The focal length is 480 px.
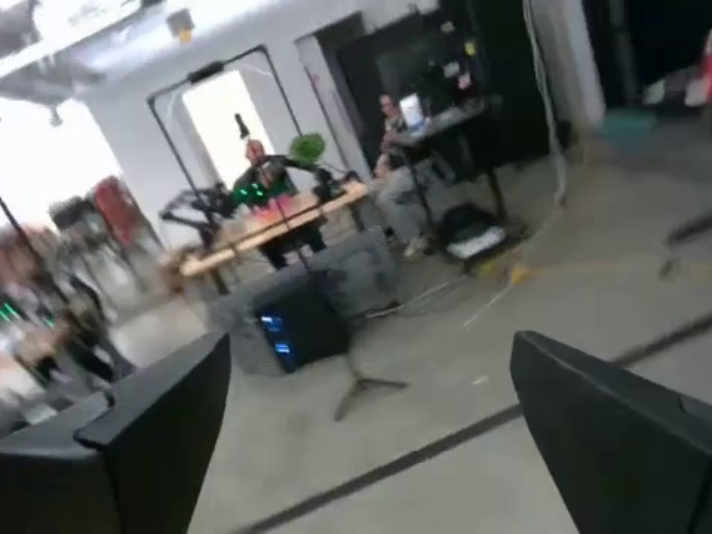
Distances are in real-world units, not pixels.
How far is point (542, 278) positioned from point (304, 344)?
61.46 inches

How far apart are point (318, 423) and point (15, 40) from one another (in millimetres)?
3416

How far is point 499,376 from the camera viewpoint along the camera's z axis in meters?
2.397

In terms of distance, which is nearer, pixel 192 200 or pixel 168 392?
pixel 168 392

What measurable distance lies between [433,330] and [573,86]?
3.541m

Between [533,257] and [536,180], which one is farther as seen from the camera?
[536,180]

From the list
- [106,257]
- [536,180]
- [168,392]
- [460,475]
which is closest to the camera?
[168,392]

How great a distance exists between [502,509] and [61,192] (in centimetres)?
390.3

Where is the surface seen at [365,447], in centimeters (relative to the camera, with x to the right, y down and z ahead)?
(4.2, 85.8, 228.2)

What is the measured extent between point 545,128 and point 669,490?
17.032 feet

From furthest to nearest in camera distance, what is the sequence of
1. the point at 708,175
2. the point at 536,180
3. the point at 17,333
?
1. the point at 536,180
2. the point at 708,175
3. the point at 17,333

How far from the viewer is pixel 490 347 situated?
2.639 metres

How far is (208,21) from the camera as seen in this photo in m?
3.872

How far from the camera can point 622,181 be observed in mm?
3981

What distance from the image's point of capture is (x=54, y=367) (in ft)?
10.281

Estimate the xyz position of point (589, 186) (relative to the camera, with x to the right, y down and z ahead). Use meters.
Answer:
(1.926, -0.669, 4.150)

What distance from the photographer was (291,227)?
310.7 cm

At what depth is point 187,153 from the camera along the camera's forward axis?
3812mm

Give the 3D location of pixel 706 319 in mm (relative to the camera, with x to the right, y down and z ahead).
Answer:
(1538, 233, 2233)

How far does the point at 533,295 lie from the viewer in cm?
294.8

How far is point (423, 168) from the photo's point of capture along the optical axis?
3.842 meters

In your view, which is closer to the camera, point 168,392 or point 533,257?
point 168,392

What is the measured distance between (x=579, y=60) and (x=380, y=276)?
3.305 meters
